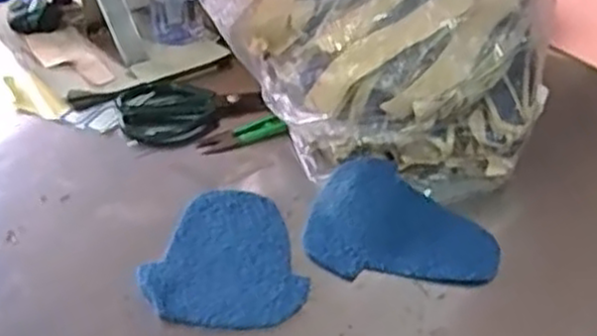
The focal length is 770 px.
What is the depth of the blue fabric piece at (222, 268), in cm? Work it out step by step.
Edge pixels: (137, 281), (309, 281)
Real span ≈ 13.7 cm
Span in pixels = 309 - 137 = 172 px
Distance from the camera = focal length × real span / span in pixels = 770 × 13.7 / 172 = 61.3 cm
